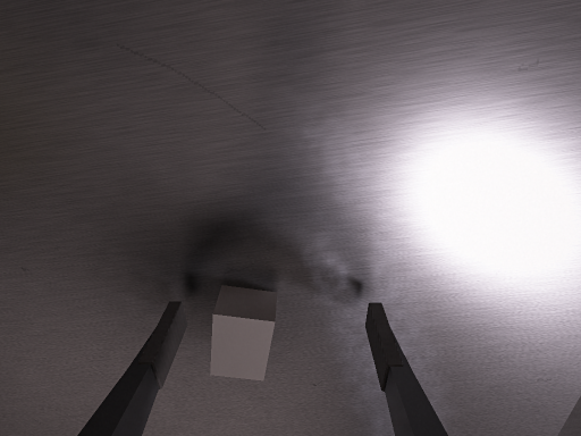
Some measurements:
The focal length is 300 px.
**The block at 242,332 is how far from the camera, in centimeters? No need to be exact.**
roughly 14 cm

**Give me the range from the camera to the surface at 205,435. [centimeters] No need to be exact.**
roughly 22 cm

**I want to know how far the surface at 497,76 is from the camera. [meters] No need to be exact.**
roughly 0.10 m

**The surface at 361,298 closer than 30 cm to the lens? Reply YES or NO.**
YES

